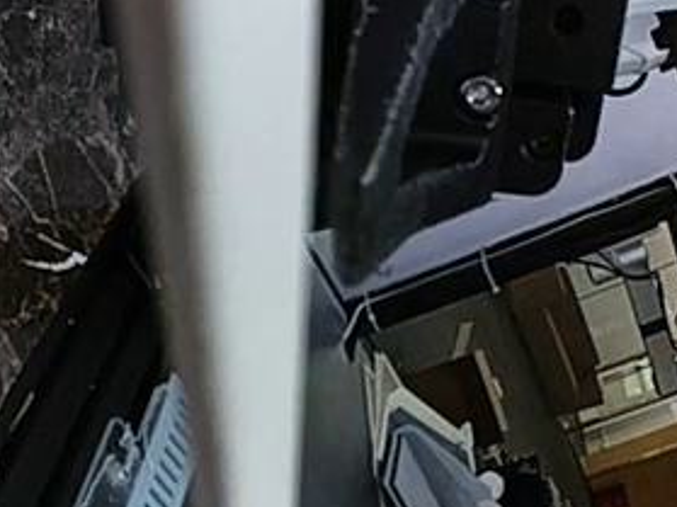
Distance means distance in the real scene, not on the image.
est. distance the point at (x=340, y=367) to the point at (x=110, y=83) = 35.4 cm
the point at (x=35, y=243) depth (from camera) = 40.5 cm
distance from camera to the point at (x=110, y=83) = 55.1 cm
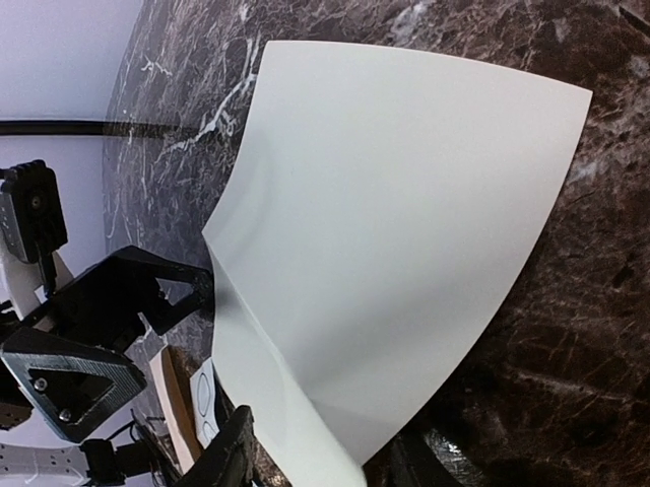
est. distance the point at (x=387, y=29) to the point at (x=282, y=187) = 7.4 cm
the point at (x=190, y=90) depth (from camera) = 22.5 cm
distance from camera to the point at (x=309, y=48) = 12.4 cm
